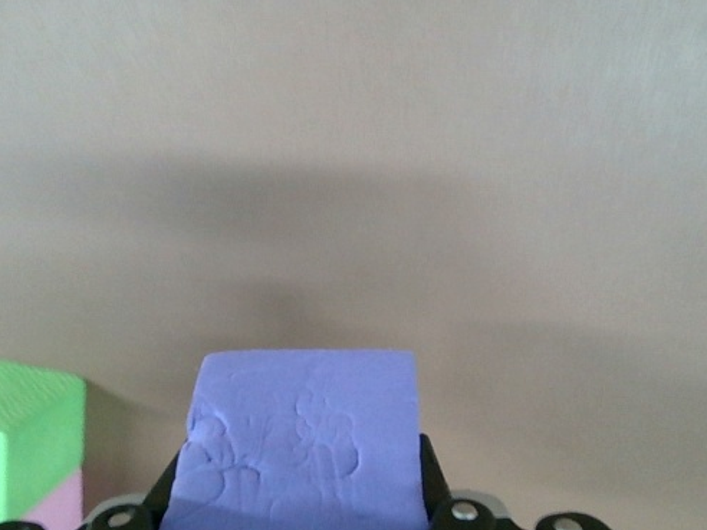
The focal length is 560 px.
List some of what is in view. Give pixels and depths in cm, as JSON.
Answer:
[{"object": "held purple block", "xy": [299, 460], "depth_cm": 12.0}]

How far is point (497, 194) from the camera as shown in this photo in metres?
0.252

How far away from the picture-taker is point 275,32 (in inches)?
9.94

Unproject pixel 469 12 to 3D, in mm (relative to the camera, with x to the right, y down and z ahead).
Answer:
(49, -108, 236)

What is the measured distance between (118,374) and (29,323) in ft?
0.198

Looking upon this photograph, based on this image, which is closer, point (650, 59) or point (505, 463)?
point (650, 59)

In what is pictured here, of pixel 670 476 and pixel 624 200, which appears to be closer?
pixel 624 200

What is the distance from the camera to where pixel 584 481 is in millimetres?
278

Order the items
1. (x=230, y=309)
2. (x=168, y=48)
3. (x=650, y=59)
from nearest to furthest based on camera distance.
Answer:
(x=650, y=59)
(x=168, y=48)
(x=230, y=309)

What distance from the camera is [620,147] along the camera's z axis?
9.35 inches

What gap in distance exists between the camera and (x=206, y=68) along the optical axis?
26.2 centimetres

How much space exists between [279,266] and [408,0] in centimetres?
13.7

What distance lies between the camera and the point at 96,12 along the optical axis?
0.266 meters

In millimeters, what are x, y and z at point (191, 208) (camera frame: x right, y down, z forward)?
(-82, -29, 281)

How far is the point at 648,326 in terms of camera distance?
0.254 meters

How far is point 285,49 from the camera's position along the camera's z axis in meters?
0.254

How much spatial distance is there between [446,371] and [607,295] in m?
0.083

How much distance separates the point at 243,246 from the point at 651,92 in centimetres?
19.7
